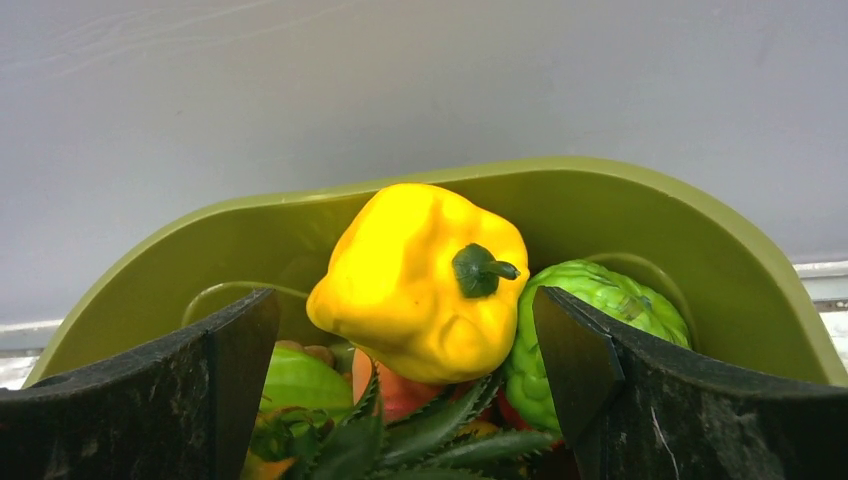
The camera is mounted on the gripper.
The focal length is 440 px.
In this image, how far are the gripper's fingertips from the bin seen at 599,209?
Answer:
About 83 millimetres.
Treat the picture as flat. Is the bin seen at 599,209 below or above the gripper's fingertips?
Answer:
The bin seen at 599,209 appears above the gripper's fingertips in the picture.
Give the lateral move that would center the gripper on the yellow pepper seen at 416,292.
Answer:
3 millimetres to the right, more or less.
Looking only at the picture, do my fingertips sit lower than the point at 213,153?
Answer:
Yes.
